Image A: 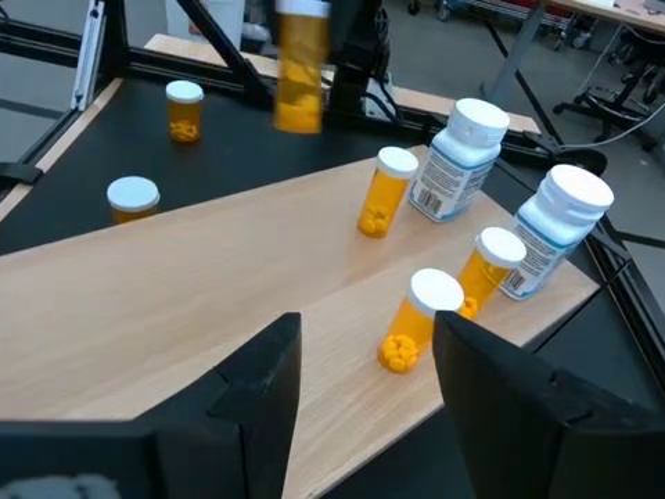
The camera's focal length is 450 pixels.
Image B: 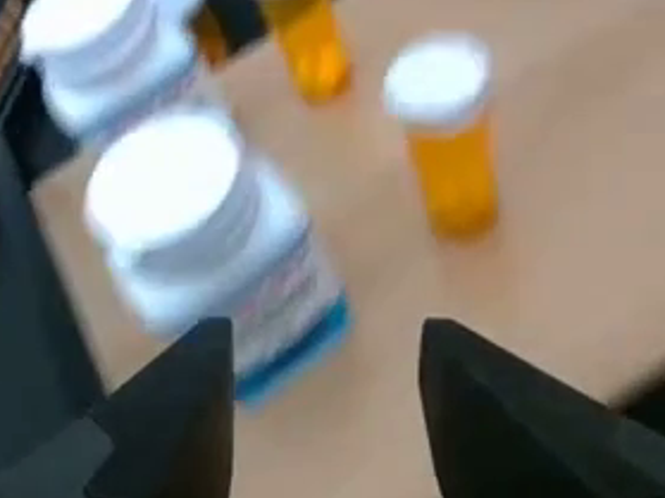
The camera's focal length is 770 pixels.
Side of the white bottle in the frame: left.
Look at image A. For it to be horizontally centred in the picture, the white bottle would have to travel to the left.
